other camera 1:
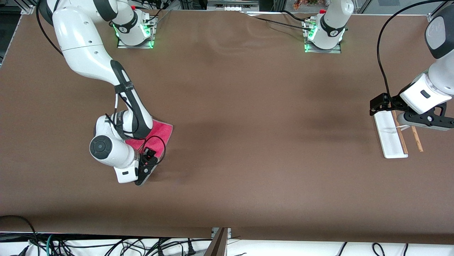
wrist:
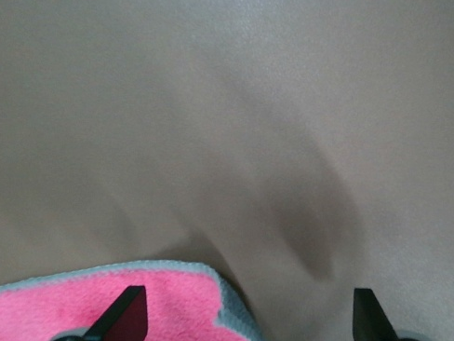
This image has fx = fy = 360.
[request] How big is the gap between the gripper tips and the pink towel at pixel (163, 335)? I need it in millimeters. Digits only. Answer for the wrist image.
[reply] 47
